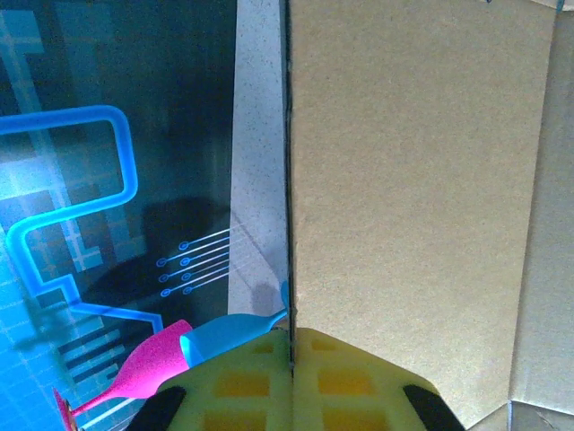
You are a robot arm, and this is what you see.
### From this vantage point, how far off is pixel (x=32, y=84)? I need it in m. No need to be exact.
approx. 0.33 m

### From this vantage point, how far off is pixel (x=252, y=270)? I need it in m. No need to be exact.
approx. 0.60 m

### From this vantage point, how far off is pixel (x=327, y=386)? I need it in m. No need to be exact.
approx. 0.07 m

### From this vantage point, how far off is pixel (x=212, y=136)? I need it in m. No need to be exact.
approx. 0.49 m

